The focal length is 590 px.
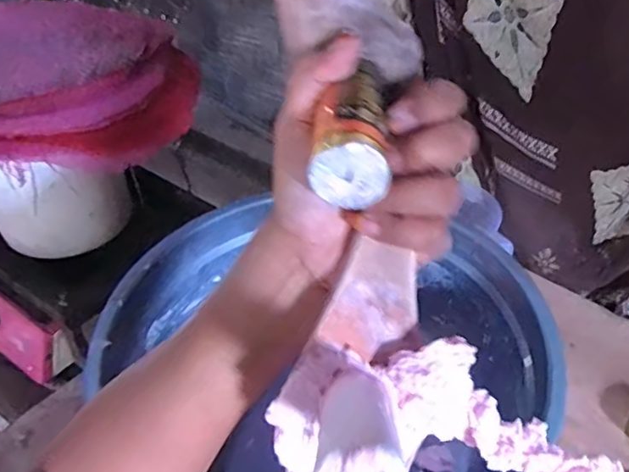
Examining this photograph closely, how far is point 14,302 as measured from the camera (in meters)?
0.966

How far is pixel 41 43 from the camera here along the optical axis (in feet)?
2.921

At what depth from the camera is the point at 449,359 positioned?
0.267 m

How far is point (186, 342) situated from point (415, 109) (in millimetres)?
178

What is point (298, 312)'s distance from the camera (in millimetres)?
314

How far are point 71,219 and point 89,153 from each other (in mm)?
228

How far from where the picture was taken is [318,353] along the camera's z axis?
28.4cm

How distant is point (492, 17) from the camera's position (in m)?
0.686

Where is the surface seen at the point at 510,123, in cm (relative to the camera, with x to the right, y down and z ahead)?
(25.8, -14.5, 74.0)

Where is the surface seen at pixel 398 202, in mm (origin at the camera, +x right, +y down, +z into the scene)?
(41, -15, 273)

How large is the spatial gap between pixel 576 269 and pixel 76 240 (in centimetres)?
74.6

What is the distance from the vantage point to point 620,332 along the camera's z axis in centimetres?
73.0

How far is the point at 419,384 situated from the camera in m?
0.262

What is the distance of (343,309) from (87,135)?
0.555m

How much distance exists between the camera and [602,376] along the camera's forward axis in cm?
69.3

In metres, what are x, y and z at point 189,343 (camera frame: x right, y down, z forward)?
(-0.065, 0.060, 0.336)

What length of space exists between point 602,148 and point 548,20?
0.543 feet
